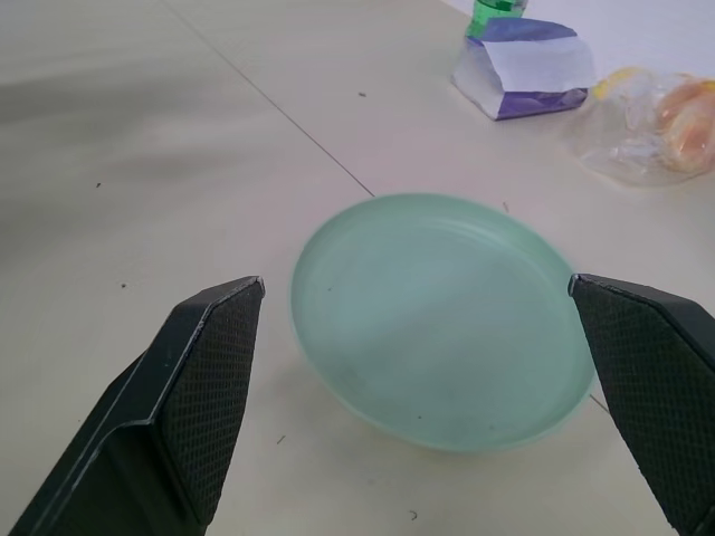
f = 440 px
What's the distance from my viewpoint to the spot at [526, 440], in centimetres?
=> about 21.7 cm
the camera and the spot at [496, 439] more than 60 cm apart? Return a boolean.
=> false
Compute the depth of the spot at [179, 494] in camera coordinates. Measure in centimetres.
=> about 6.4 cm
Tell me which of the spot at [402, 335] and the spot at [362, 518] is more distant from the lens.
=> the spot at [402, 335]
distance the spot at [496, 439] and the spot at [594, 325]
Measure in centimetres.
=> about 15.9 cm
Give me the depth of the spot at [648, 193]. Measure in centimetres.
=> about 42.3 cm
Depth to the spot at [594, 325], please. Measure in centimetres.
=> about 9.3 cm
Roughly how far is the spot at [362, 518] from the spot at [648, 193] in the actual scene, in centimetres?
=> about 40.1 cm
